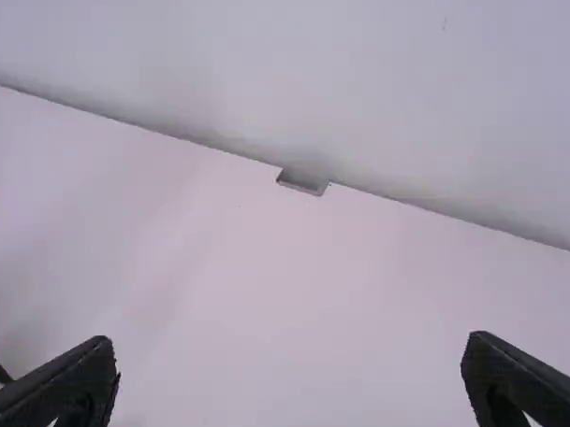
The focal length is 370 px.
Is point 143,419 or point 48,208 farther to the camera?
point 48,208

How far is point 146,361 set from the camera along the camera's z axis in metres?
0.32

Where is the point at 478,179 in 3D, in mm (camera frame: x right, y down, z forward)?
(219, -38, 411)

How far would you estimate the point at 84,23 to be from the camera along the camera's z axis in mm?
499

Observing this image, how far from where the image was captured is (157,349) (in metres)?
0.33

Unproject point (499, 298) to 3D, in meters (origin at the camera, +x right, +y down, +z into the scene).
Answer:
(0.214, 0.085, 0.360)

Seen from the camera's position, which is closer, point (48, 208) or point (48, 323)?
point (48, 323)

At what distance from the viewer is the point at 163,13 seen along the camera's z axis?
0.44 meters

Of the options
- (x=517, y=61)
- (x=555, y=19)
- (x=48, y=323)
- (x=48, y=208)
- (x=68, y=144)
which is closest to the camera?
(x=555, y=19)

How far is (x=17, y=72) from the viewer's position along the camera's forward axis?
2.099ft

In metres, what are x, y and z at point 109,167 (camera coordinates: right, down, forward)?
(-0.240, -0.062, 0.501)

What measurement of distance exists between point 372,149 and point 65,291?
1.219 ft

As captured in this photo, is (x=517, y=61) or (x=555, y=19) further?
(x=517, y=61)

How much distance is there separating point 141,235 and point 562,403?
1.369 feet

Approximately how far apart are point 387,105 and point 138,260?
0.32m

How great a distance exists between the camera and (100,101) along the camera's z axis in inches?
23.55

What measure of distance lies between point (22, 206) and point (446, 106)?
0.51m

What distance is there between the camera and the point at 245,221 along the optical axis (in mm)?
433

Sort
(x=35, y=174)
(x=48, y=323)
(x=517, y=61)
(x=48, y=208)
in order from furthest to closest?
(x=35, y=174) → (x=48, y=208) → (x=48, y=323) → (x=517, y=61)

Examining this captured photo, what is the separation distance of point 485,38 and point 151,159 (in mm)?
417

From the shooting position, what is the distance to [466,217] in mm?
450

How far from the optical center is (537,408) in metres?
0.07

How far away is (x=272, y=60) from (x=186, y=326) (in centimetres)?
30.1
